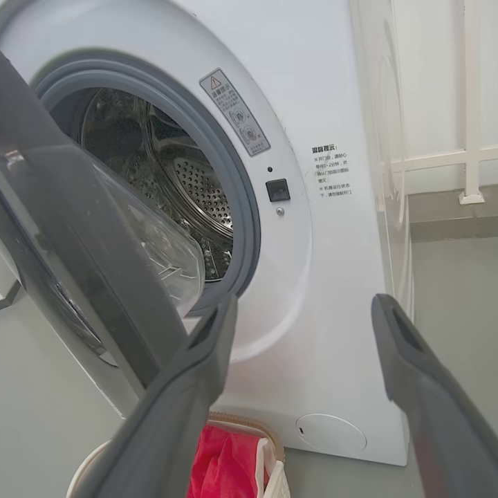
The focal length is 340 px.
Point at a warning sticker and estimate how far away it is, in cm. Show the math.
Location: (215, 84)
Edge pixels: (209, 75), (262, 151)
Size in the image = √((262 - 209)² + (151 - 75)²) = 93 px
Real size ≈ 7.9 cm
Depth = focal length × real size / size in the image = 340 × 7.9 / 93 = 28.9 cm
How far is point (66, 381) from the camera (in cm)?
84.0
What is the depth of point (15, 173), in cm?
14.0
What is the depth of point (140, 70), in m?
0.306
